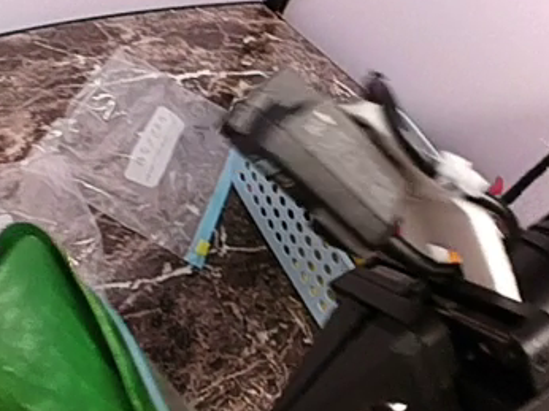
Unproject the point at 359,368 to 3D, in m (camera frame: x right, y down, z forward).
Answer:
(0.024, 0.046, 0.147)

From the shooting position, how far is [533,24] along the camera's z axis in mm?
663

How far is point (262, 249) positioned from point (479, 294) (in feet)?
1.18

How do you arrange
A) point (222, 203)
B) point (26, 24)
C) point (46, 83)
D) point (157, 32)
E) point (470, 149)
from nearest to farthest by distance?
point (222, 203) < point (46, 83) < point (26, 24) < point (157, 32) < point (470, 149)

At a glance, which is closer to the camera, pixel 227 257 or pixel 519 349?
pixel 519 349

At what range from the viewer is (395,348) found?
141 millimetres

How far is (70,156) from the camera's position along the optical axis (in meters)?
0.47

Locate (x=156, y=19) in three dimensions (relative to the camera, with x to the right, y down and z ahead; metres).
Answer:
(-0.164, -0.254, 0.709)

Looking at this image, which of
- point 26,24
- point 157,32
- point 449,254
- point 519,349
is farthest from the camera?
point 157,32

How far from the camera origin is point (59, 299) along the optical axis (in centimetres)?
16.8

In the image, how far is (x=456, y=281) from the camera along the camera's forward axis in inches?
6.00

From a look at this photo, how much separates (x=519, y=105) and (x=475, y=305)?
0.66 meters

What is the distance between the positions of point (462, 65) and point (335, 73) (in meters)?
0.19

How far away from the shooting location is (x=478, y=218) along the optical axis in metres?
0.14

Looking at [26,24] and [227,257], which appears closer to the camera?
[227,257]

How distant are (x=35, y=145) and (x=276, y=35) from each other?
17.62 inches

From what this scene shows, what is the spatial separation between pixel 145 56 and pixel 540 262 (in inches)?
22.50

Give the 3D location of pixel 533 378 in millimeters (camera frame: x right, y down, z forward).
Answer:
(65, 43, 121)

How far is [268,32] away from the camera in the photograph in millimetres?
803

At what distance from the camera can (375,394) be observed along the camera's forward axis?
14.4cm

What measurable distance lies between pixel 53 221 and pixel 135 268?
0.255ft

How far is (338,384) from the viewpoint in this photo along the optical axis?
0.15 m

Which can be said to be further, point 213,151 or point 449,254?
point 213,151
